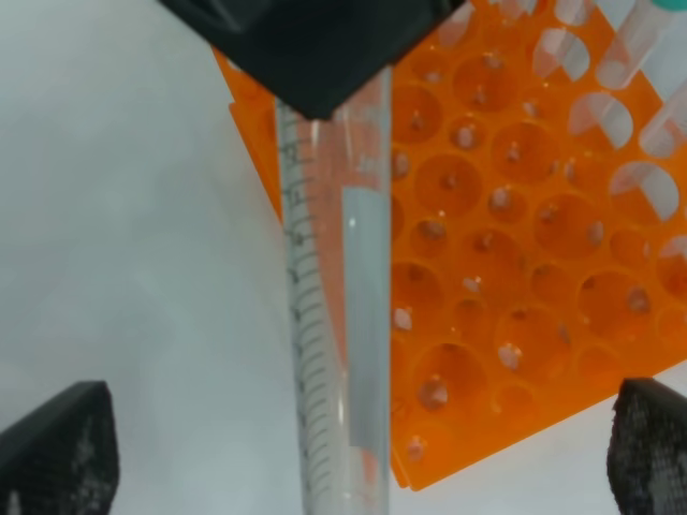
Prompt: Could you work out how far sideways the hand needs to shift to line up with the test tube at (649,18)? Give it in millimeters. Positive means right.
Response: +115

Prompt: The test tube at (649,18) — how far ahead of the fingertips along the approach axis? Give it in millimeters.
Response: 168

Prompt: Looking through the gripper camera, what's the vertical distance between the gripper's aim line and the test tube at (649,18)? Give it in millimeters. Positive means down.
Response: -65

